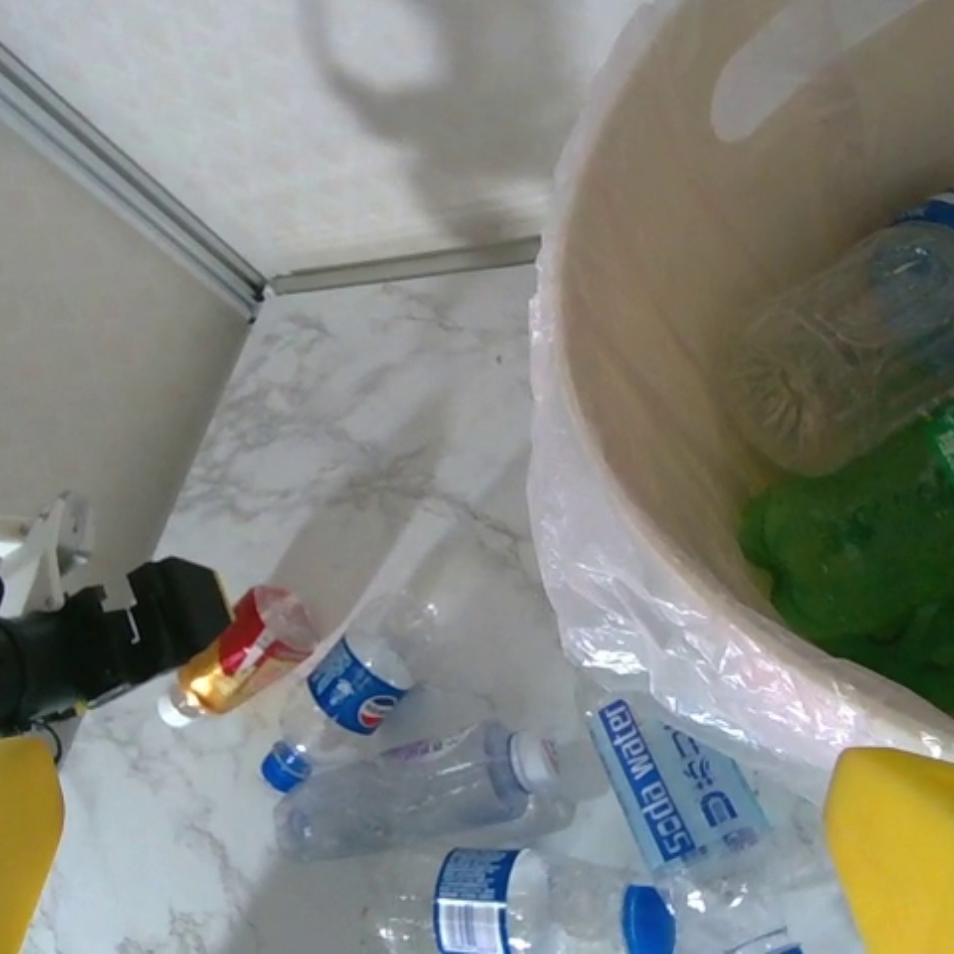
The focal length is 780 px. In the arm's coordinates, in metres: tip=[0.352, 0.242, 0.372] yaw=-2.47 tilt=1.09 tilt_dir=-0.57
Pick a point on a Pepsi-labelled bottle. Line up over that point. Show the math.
Pepsi-labelled bottle: at (350, 684)
Where the gripper would land: (862, 929)
Gap right in the picture ≈ -0.252 m
Gap up in the picture ≈ 0.138 m
Picture right, in the arm's axes = (cos(yaw), sin(yaw)) = (cos(-2.47), sin(-2.47)) = (-0.783, -0.622)
Picture up, in the arm's axes = (-sin(yaw), cos(yaw)) = (0.622, -0.783)
Move = gap right * picture right + gap up * picture up = -0.252 * (-0.783, -0.622) + 0.138 * (0.622, -0.783) = (0.283, 0.049) m
Goal = tip + move = (0.352, 0.242) + (0.283, 0.049) = (0.635, 0.291) m
Distance to move = sqrt(0.283^2 + 0.049^2) = 0.287 m
Lined up before moving (within 0.02 m)? 0.287 >= 0.02, so no
